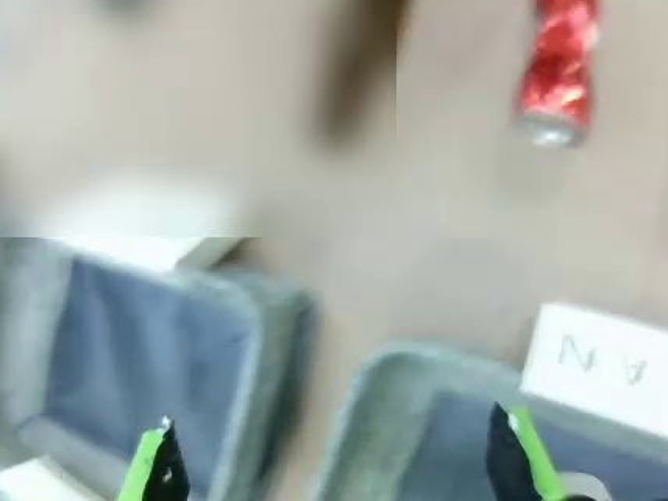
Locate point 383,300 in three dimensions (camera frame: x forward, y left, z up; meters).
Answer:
(0.412, -0.036, -0.036)

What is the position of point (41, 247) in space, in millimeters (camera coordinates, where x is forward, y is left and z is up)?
(467, 261, 7)

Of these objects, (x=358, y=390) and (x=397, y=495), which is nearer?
(x=358, y=390)

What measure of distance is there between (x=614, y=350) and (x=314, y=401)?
0.218m

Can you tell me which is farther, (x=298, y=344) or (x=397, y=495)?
(x=298, y=344)

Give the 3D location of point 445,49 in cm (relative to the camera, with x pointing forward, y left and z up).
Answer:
(42.7, -8.8, 15.9)

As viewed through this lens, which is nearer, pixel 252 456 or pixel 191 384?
pixel 252 456

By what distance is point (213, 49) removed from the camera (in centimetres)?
48.5

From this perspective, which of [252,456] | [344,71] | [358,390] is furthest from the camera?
[344,71]

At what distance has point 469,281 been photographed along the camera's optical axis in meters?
0.397

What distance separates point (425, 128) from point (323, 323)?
6.49 inches

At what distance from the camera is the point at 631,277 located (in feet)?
1.193

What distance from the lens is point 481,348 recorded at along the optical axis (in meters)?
0.387

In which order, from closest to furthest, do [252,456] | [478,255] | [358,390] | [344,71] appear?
1. [358,390]
2. [252,456]
3. [478,255]
4. [344,71]

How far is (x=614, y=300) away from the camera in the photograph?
365 millimetres

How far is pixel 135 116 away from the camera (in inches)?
19.64

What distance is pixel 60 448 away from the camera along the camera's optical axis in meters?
0.460

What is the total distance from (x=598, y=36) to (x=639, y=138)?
0.088 metres

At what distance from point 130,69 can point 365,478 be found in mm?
420

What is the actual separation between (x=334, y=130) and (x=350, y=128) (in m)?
0.013

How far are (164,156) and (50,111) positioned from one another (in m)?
0.166

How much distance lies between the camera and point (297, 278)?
0.433 metres

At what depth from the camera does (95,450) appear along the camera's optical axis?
457mm
